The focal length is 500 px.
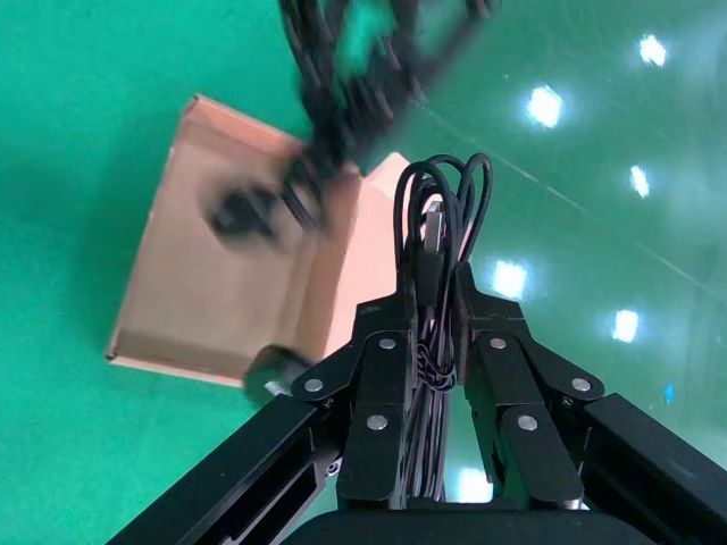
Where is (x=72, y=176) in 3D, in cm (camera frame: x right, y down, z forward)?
(-23.3, -7.7, 41.8)

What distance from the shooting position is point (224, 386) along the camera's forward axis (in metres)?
0.473

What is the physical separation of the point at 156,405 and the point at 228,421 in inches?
2.62

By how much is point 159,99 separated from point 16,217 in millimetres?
151

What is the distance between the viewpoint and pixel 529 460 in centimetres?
7.6

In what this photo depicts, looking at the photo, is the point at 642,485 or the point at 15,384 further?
the point at 15,384

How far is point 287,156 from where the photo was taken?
510 millimetres

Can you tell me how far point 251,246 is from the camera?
49.0 cm

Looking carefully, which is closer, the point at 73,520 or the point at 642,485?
the point at 642,485

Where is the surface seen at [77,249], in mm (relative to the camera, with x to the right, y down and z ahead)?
(-229, -19, 418)

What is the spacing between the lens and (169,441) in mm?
447

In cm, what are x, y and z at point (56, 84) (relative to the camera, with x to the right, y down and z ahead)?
(-24.4, -15.0, 41.5)

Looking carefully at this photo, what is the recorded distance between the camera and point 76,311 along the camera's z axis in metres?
0.416

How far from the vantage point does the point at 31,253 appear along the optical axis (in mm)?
402

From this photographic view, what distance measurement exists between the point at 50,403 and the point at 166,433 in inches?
3.60

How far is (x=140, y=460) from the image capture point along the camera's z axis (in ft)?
1.423

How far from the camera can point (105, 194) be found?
1.410 feet

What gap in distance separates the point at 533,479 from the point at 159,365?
42.0cm

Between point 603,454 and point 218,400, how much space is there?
430mm

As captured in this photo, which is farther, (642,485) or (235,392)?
(235,392)

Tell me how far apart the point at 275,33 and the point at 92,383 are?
37.2cm
